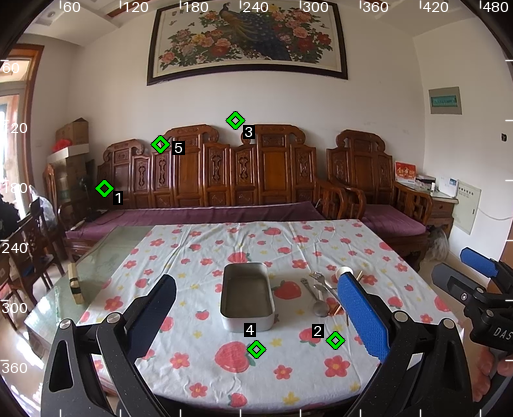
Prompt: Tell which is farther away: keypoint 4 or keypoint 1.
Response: Keypoint 1.

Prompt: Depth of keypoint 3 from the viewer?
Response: 1.54 meters.

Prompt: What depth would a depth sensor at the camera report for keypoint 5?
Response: 1.54 meters.

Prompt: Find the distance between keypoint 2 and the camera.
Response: 0.35 meters.

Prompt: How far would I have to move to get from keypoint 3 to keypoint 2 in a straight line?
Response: 1.61 meters.

